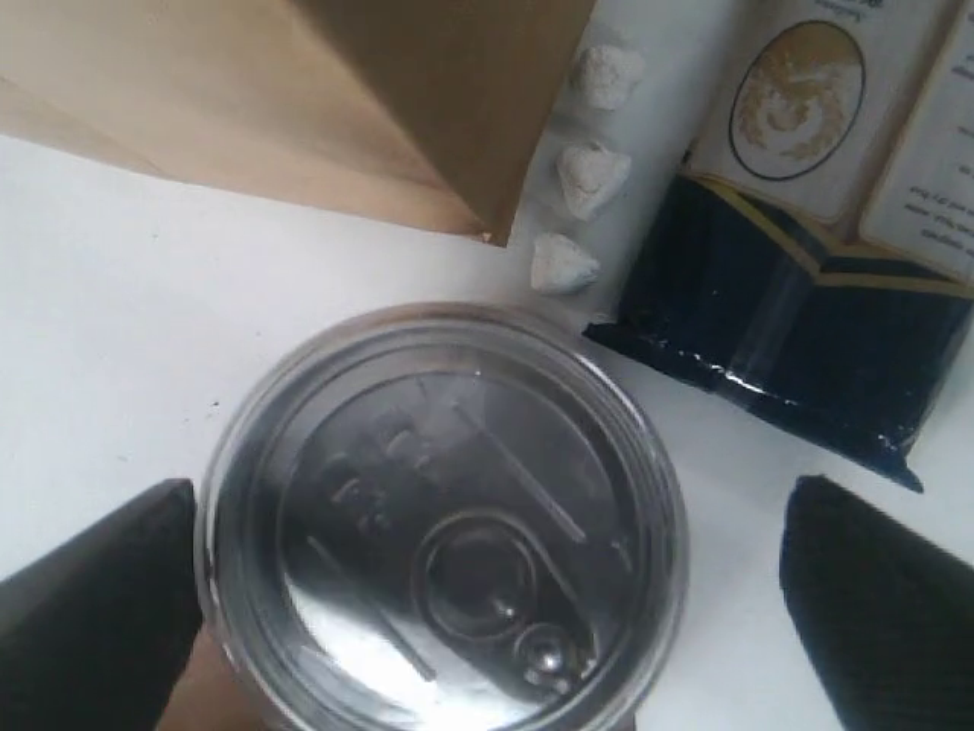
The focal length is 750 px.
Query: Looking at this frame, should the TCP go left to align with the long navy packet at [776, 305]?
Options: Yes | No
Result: No
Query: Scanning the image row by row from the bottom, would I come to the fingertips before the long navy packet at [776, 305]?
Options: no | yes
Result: yes
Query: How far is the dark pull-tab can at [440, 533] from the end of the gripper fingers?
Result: 0.9 cm
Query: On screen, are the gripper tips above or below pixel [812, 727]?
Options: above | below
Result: above
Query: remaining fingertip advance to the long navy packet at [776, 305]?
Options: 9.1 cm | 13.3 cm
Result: 9.1 cm
